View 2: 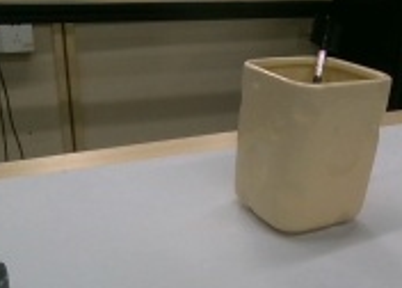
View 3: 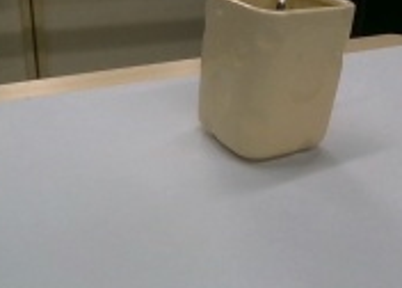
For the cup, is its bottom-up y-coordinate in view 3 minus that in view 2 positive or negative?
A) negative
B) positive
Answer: B) positive
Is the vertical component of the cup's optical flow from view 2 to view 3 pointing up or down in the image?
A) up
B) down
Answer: A) up
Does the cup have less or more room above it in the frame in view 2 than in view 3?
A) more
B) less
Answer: A) more
